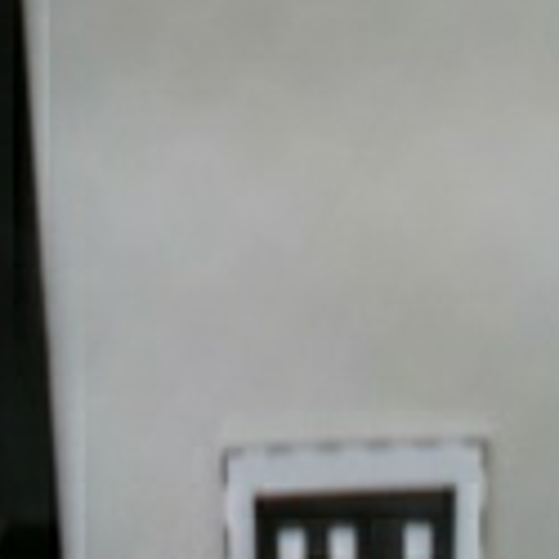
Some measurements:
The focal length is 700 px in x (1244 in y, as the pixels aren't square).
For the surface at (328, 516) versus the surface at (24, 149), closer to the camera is the surface at (328, 516).
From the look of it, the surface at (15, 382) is 26.6cm from the camera.
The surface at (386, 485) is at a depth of 7.0cm.
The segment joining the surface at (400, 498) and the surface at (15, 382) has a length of 22.4cm.
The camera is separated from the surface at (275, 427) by 6.9cm.
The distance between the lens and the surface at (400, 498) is 7.0cm.
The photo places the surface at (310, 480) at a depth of 7.0cm.
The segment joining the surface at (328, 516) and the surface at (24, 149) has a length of 20.1cm.
